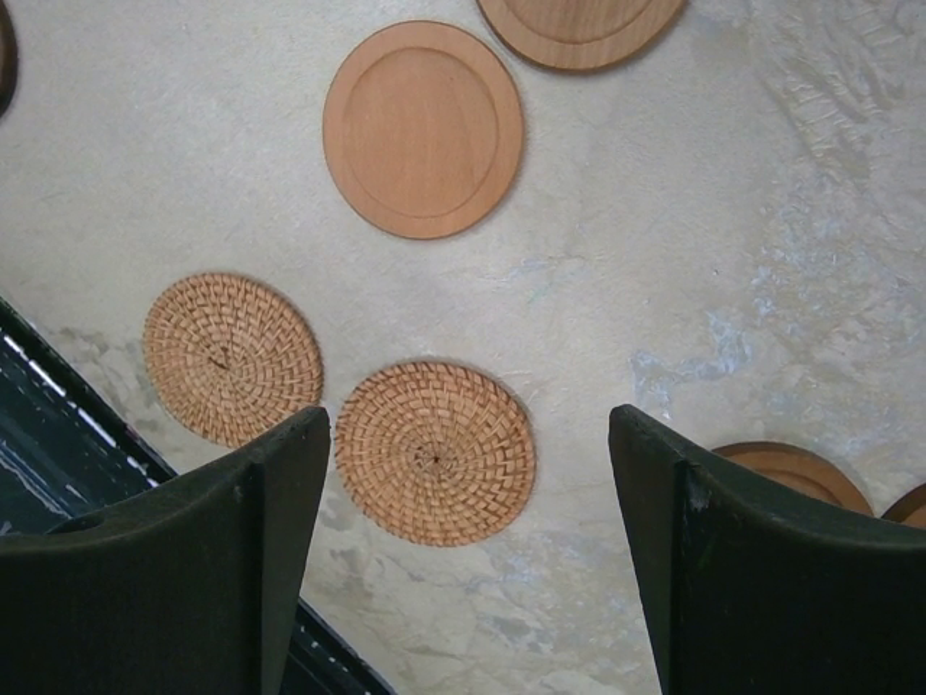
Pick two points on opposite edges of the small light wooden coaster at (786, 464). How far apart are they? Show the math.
True size ≈ 6.3 cm
Edge pixels: (741, 443), (866, 499)
Size in pixels = sqrt((866 - 741)^2 + (499 - 443)^2) = 137 px
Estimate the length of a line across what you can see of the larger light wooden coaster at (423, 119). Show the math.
True size ≈ 9.0 cm
Edge pixels: (324, 130), (523, 130)
Size in pixels = 523 - 324 = 199 px
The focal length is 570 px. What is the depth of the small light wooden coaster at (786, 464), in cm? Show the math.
Depth = focal length * true size / size in pixels = 570 * 6.3 / 137 = 26.2 cm
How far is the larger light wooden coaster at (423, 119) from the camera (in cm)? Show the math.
Depth = focal length * true size / size in pixels = 570 * 9.0 / 199 = 25.8 cm
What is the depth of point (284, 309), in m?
0.285
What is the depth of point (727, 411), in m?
0.273
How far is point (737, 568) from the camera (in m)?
0.078
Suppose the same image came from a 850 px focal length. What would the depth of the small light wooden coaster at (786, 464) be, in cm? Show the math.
Depth = focal length * true size / size in pixels = 850 * 6.3 / 137 = 39.1 cm
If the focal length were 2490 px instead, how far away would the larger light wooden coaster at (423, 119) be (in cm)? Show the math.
Depth = focal length * true size / size in pixels = 2490 * 9.0 / 199 = 112.6 cm
